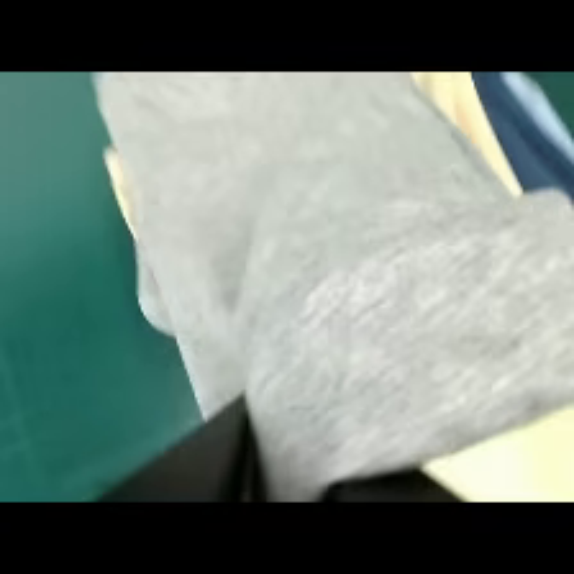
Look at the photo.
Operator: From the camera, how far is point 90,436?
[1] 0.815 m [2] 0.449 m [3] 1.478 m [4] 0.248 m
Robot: [2] 0.449 m
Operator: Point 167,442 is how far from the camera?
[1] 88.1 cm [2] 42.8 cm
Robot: [2] 42.8 cm
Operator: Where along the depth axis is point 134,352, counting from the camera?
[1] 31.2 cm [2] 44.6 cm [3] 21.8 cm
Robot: [2] 44.6 cm
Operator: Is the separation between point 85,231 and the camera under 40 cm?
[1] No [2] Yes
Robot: [1] No
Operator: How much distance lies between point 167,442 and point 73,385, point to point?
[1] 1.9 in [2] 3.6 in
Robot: [2] 3.6 in
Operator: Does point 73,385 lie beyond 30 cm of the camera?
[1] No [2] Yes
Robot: [2] Yes
